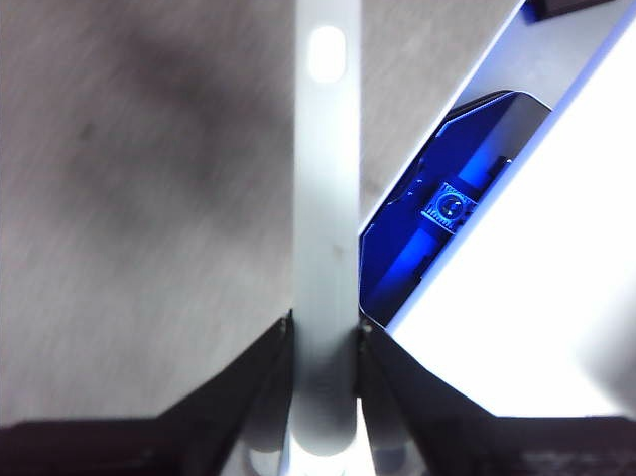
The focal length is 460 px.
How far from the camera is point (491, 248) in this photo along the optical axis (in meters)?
0.24

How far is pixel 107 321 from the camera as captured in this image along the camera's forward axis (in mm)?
259

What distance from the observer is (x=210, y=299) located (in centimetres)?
25.6

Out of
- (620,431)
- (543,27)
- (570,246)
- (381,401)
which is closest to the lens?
(620,431)

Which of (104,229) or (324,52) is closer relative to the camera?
(324,52)

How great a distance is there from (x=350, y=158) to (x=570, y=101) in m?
0.18

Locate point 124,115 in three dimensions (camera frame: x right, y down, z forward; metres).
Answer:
(-0.104, -0.066, 0.248)

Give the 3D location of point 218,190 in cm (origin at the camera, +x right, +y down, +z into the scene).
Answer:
(-5.4, -2.6, 25.0)

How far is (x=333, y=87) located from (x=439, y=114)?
144 mm

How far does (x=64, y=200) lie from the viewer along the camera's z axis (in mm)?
254

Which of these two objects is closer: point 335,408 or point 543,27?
point 335,408

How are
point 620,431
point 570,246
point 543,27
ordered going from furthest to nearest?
point 543,27 → point 570,246 → point 620,431

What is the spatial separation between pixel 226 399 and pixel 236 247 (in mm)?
171

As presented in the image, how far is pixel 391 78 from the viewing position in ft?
0.79

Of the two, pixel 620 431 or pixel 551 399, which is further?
pixel 551 399

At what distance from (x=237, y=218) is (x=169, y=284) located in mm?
53

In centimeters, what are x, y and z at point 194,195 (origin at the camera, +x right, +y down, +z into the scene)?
(-6.8, -2.3, 25.1)

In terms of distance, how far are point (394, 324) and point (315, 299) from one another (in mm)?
153

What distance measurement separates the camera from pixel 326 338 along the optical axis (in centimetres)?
11.5

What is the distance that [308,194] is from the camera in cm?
11.5

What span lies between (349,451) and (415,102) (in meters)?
0.18

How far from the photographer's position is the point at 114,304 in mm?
258

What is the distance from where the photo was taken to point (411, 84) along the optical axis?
240 mm
